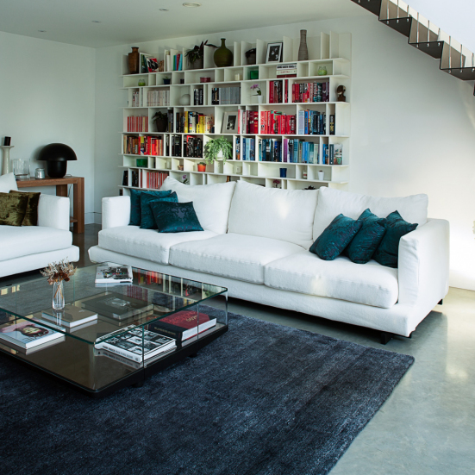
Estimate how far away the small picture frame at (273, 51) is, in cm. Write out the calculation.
Opposite edges: (274, 42), (274, 62)
Physical size ≈ 21.9 cm
Size in the image = 62 − 42 = 20 px
Focal length ≈ 540 px
Distance from the camera = focal length × physical size / size in the image = 540 × 21.9 / 20 = 591.3 cm
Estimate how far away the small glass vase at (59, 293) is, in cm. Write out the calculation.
Opposite edges: (58, 281), (58, 310)
Physical size ≈ 16.8 cm
Size in the image = 310 − 281 = 29 px
Distance from the camera = focal length × physical size / size in the image = 540 × 16.8 / 29 = 312.8 cm
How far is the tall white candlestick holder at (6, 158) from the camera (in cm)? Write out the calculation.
Opposite edges: (6, 145), (6, 173)
Physical size ≈ 35.4 cm
Size in the image = 173 − 145 = 28 px
Distance from the camera = focal length × physical size / size in the image = 540 × 35.4 / 28 = 682.7 cm
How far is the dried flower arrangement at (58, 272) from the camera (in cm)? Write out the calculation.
Opposite edges: (43, 276), (75, 266)
Physical size ≈ 18.7 cm
Size in the image = √((75 − 43)² + (276 − 266)²) = 34 px
Distance from the camera = focal length × physical size / size in the image = 540 × 18.7 / 34 = 297.0 cm
